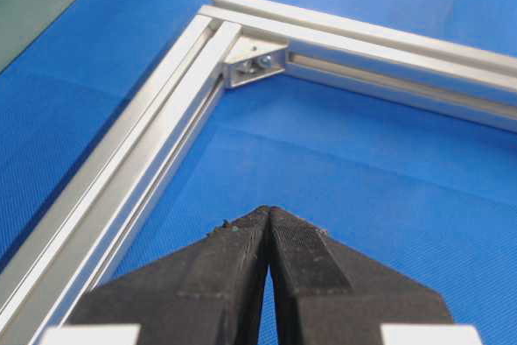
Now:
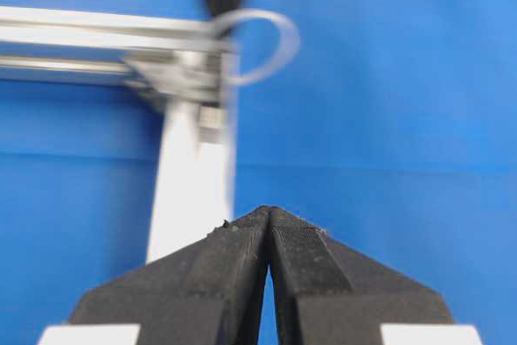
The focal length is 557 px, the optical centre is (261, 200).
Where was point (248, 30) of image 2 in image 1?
out of view
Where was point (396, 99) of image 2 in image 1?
out of view
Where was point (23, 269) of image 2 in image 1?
[498, 320]
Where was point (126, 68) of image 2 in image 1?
out of view
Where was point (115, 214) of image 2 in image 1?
out of view
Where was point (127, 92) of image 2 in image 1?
out of view
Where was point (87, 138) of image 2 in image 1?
out of view
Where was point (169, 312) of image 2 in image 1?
on the gripper
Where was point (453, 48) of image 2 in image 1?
out of view
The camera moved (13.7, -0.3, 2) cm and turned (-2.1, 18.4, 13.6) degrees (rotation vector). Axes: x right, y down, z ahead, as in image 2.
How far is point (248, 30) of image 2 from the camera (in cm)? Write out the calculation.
Same point in image 1: out of view, so can't triangulate
Depth by eye ≈ 37.6 cm
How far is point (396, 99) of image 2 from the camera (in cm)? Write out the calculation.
Same point in image 1: out of view, so can't triangulate
Depth by eye ≈ 35.3 cm
